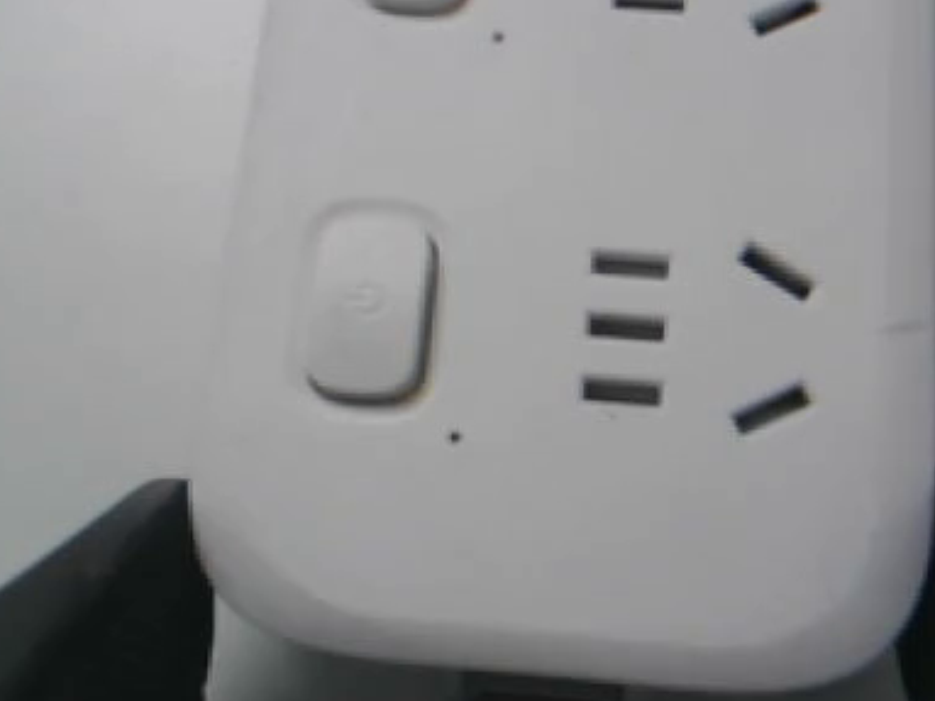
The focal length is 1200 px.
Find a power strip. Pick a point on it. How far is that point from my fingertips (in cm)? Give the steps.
Where the fingertips would meet: pixel (563, 610), depth ≈ 12.0 cm
Power strip: pixel (570, 382), depth ≈ 10.6 cm
Forward = object depth - fingertip depth = 10.6 - 12.0 = -1.4 cm
Right of the fingertips ≈ 0.0 cm
Down from the fingertips ≈ -2.4 cm
Total distance = sqrt(forward^2 + right^2 + down^2) = sqrt((-1.4)^2 + 0.0^2 + (-2.4)^2) = 2.8 cm
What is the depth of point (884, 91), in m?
0.11
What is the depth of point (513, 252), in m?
0.11
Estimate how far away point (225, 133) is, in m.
0.15
